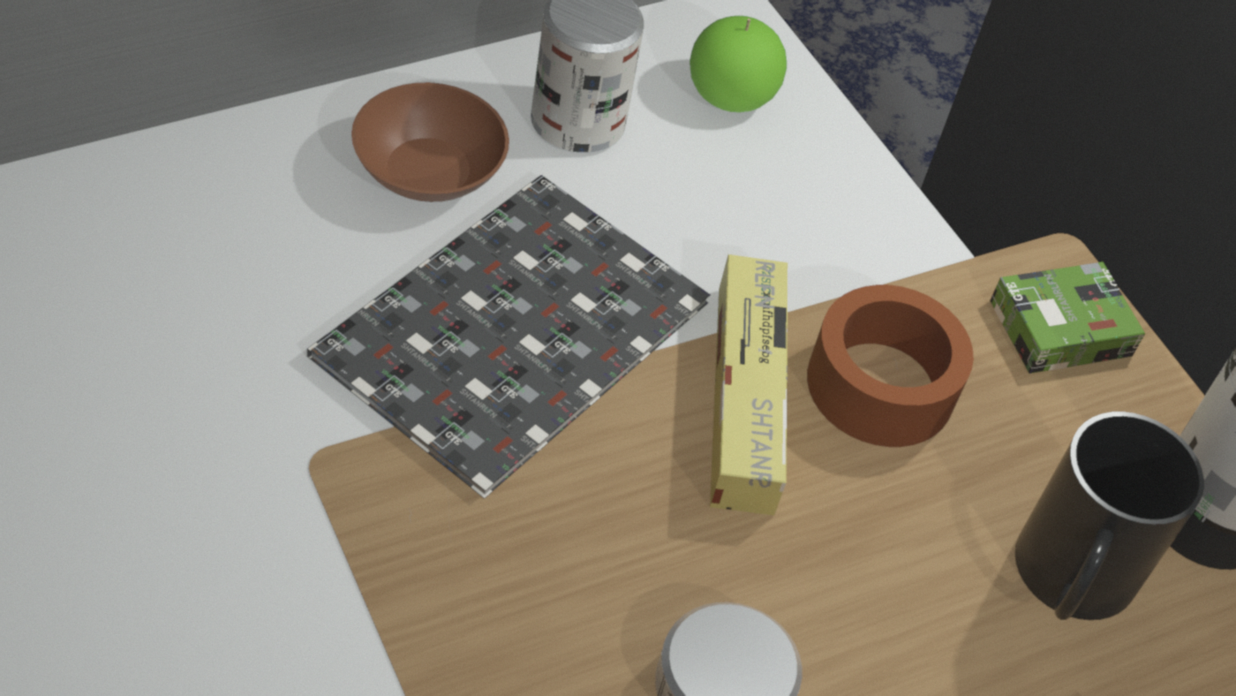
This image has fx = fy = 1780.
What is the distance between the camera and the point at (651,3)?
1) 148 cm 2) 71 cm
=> 1
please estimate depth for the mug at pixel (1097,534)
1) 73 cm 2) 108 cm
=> 2
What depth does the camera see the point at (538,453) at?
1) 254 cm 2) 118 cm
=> 2
